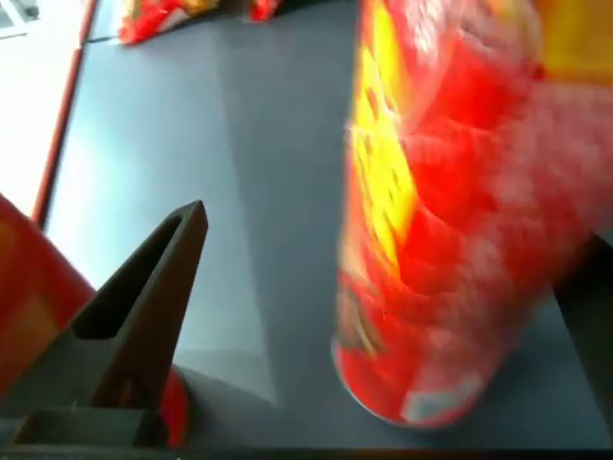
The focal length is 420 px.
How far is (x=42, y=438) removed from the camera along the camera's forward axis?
0.207ft

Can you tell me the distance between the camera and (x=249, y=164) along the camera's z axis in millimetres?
275

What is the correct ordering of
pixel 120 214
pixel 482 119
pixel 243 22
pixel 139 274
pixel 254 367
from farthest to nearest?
1. pixel 243 22
2. pixel 120 214
3. pixel 254 367
4. pixel 139 274
5. pixel 482 119

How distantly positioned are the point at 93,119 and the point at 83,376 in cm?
32.3

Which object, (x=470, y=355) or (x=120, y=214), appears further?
(x=120, y=214)

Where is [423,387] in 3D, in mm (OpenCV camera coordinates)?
(37, 50, 130)

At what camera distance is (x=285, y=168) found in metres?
0.265

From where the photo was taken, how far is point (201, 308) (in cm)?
22.1

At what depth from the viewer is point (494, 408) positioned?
0.569 ft

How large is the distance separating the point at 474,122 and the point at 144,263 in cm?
7.9

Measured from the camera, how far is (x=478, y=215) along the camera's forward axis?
72mm

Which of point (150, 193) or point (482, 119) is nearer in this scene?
point (482, 119)

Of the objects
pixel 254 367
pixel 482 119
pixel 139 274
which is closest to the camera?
pixel 482 119

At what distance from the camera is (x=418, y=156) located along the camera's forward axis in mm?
73

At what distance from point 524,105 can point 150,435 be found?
2.92 inches

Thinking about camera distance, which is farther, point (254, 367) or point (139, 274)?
point (254, 367)

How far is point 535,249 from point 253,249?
0.570 ft

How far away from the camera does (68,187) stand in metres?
0.297

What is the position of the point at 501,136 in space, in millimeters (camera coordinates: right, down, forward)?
(29, -14, 61)

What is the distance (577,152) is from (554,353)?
158mm

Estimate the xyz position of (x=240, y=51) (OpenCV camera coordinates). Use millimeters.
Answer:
(-55, -150, 355)

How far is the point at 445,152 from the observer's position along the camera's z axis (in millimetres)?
68

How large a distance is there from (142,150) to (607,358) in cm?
30.2
